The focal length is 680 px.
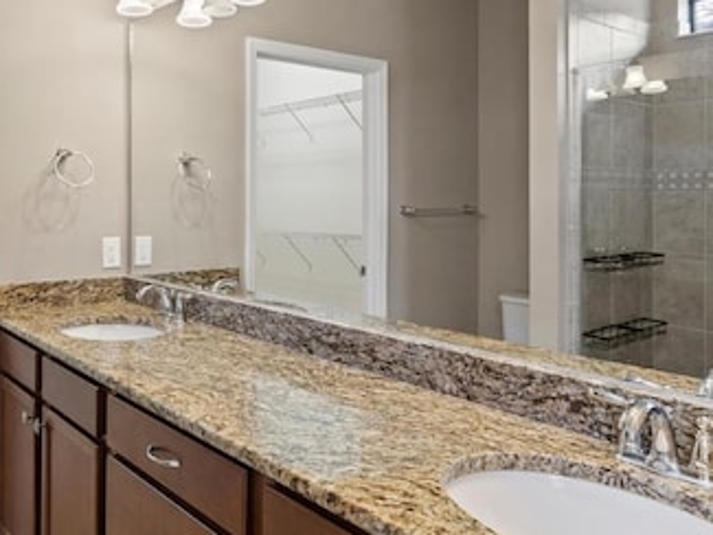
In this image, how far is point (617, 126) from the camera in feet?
4.39

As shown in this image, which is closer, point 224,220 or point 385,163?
point 385,163

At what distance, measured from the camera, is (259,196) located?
2.19 metres

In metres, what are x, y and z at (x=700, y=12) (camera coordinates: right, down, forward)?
(0.55, -0.43, 1.21)

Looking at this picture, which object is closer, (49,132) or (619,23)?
(619,23)

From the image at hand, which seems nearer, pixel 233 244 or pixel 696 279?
pixel 696 279

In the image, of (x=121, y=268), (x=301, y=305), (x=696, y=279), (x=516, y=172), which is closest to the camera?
(x=696, y=279)

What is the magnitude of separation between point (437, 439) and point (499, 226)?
0.51 m

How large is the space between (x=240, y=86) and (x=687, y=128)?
139 cm

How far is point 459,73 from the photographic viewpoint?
1.60 m

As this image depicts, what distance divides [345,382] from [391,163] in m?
0.56

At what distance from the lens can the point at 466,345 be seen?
1612 mm

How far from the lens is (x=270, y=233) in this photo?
7.09ft

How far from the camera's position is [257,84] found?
2.14 m

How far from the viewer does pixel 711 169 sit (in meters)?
1.23

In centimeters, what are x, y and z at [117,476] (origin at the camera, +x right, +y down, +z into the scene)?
(-57, 50, 161)

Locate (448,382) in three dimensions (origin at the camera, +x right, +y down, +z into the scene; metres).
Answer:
(0.19, 0.25, 1.60)

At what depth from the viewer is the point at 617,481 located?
1172 millimetres

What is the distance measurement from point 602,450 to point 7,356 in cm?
184

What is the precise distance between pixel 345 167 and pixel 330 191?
99 millimetres

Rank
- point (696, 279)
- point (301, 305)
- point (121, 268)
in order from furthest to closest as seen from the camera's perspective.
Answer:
point (121, 268) > point (301, 305) > point (696, 279)

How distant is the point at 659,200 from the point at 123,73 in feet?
6.70

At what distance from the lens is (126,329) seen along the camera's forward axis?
89.6 inches
